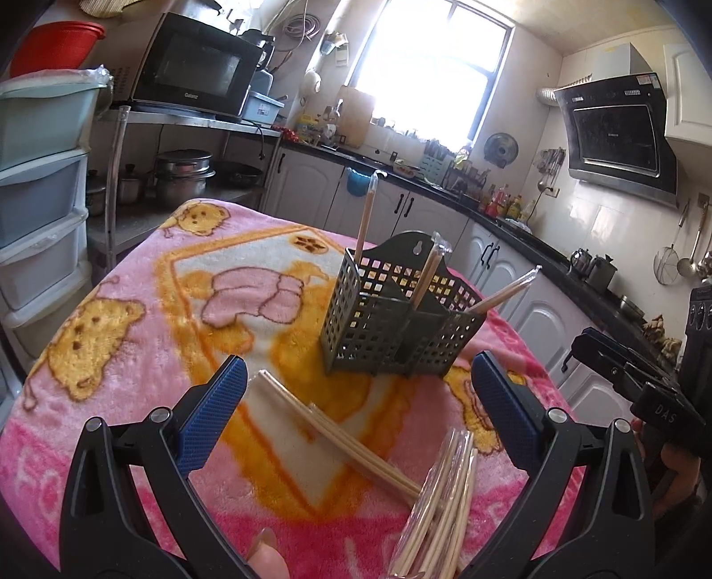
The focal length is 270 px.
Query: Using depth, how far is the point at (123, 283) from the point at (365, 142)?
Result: 2.0 metres
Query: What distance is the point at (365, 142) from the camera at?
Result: 1.9 metres
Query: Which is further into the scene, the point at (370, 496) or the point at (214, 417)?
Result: the point at (370, 496)
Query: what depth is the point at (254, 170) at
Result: 1.5 metres
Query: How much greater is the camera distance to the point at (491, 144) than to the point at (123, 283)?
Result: 1.5 metres
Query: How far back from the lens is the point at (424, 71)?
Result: 1.7 metres
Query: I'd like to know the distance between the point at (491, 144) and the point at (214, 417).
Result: 2.4 metres
